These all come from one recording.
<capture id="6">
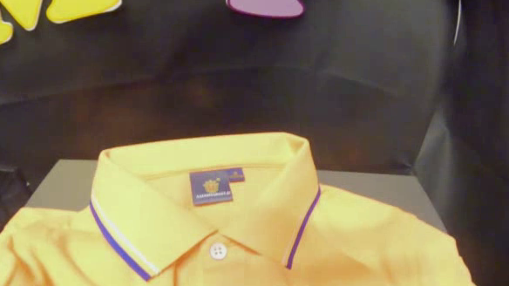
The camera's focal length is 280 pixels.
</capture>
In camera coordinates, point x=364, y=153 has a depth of 578 millimeters.
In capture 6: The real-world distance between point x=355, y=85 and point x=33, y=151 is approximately 766 millimeters.
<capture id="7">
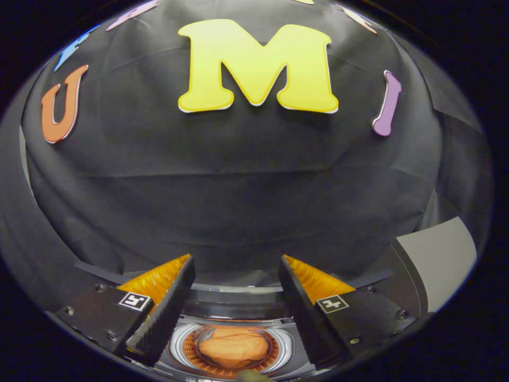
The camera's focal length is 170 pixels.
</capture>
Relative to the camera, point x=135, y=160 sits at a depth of 348 millimeters.
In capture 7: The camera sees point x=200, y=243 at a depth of 541 millimeters.
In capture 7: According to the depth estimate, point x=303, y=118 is 355 millimeters from the camera.
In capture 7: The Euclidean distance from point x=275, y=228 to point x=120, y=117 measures 582 millimeters.
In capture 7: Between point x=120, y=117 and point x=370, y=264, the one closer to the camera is point x=120, y=117.
